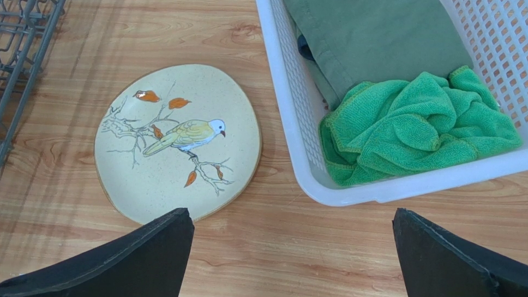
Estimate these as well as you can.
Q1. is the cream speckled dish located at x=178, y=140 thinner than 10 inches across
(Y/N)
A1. Y

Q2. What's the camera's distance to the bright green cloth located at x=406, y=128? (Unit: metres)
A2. 0.32 metres

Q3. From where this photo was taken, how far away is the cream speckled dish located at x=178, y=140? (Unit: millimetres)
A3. 425 millimetres

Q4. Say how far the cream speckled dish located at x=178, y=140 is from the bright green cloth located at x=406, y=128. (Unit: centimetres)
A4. 26 centimetres

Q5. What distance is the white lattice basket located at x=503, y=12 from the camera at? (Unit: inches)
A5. 14 inches

